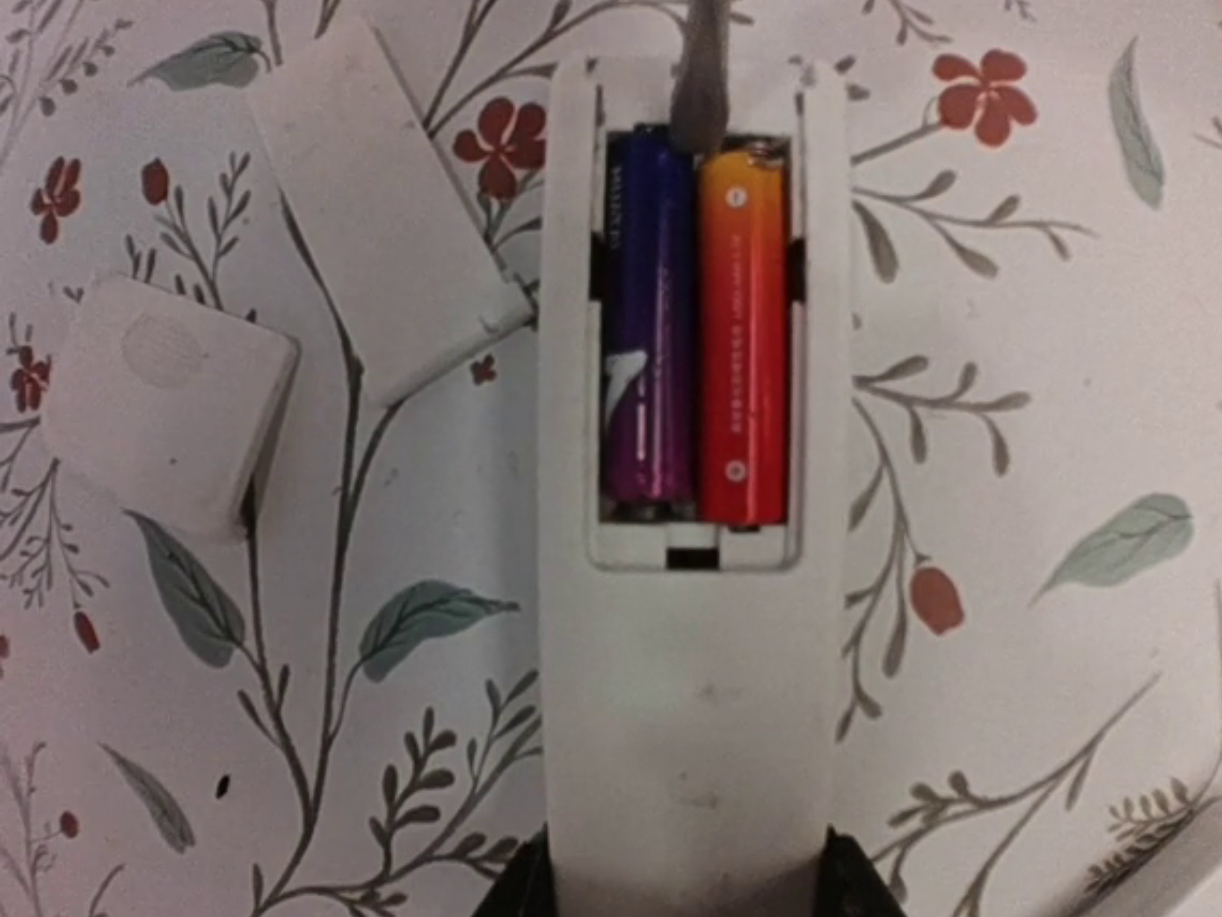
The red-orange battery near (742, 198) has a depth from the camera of 7.8 cm.
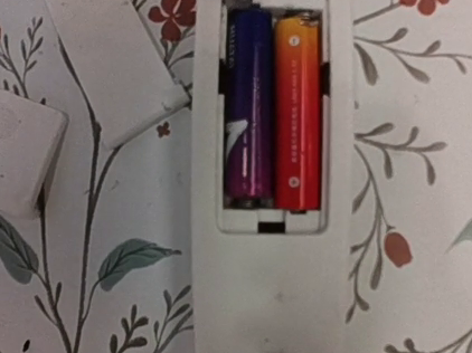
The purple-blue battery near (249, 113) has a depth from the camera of 7.9 cm.
